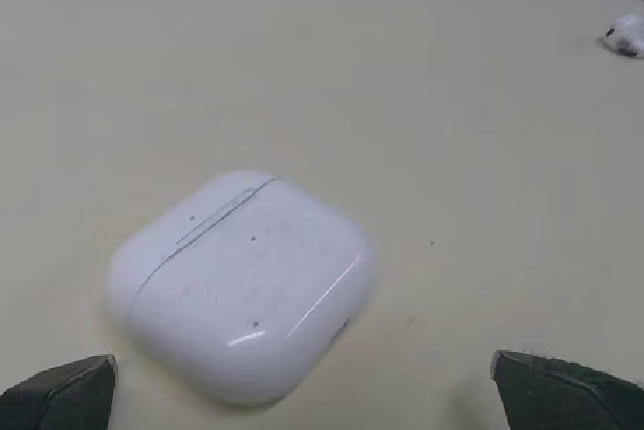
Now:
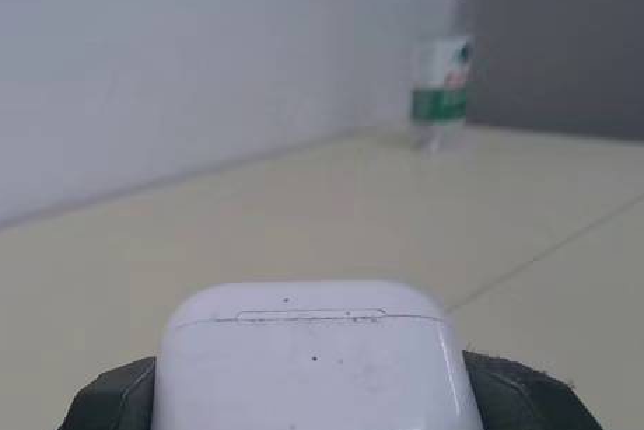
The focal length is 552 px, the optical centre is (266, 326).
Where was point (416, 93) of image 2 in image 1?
out of view
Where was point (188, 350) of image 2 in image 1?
moved
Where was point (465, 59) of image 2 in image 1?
out of view
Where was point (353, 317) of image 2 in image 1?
moved
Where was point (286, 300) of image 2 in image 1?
moved
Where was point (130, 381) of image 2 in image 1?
on the gripper
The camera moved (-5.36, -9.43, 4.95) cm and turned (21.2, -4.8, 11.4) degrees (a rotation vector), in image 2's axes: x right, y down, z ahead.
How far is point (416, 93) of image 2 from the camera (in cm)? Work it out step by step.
Same point in image 1: out of view, so can't triangulate
Depth ~ 67.6 cm
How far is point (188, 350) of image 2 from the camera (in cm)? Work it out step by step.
Same point in image 1: it moved, so can't triangulate
Depth ~ 9.0 cm
